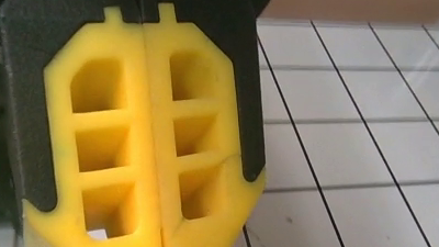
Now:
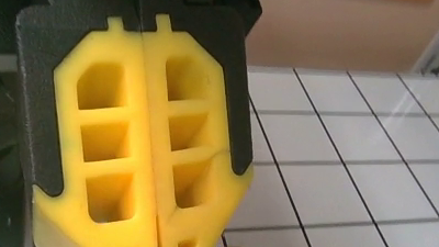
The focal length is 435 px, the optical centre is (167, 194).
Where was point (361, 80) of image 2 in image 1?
[384, 33]
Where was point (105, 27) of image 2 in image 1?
moved
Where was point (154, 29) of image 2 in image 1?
moved
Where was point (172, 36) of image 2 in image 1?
moved
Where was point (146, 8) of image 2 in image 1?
moved
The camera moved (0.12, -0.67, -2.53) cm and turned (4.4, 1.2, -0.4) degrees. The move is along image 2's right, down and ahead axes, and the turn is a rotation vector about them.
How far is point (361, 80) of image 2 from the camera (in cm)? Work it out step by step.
In image 1: (384, 33)
Lens distortion: small
With the camera's turn undone = (384, 33) rotated by (-4.4, -1.2, 0.4) degrees = (369, 73)
Disparity in x = 369 - 361 = 8 px, too small to triangulate
Estimated depth ≈ 72.8 cm
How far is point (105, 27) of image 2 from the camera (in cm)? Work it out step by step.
In image 1: it moved, so can't triangulate
Estimated depth ≈ 9.3 cm
